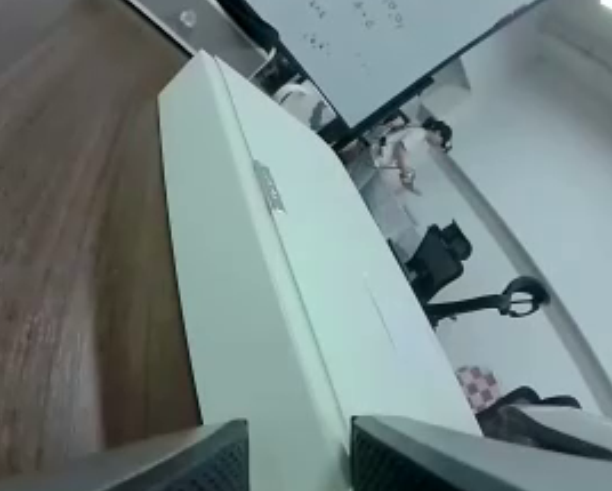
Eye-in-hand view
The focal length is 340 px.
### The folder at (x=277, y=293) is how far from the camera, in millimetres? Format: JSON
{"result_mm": 128}

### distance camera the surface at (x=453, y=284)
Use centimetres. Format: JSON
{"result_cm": 312.1}

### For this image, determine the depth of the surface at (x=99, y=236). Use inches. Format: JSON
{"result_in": 5.3}

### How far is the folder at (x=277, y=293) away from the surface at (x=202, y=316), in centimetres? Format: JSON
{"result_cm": 4.0}

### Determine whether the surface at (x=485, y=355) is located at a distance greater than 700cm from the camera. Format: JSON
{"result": false}

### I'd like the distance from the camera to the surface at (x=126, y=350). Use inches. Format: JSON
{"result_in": 4.6}

